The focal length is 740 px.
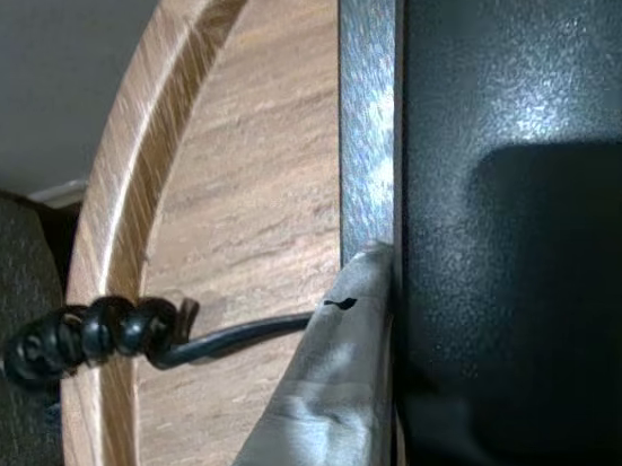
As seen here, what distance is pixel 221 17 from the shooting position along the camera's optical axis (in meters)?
0.221

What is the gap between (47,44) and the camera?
0.505 metres

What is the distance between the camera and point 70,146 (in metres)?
0.688

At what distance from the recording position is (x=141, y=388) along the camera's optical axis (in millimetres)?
219

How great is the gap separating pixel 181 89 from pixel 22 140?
1.516 ft

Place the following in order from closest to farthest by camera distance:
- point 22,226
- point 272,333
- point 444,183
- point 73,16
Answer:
1. point 444,183
2. point 272,333
3. point 73,16
4. point 22,226

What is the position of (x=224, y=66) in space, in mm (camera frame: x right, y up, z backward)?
(-24, 47, -223)

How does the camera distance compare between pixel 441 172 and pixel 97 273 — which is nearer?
pixel 441 172

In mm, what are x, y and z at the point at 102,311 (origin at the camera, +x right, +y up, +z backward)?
(-56, -22, -212)

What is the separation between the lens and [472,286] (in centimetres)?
11.9

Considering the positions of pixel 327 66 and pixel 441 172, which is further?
pixel 327 66

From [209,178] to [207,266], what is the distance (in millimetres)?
25

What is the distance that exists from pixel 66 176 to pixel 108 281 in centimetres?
57.5

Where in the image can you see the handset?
[516, 173]

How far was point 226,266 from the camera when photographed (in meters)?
0.217

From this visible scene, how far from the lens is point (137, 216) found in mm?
220

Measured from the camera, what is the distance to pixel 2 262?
68.0cm

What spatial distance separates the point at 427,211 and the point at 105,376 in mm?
129
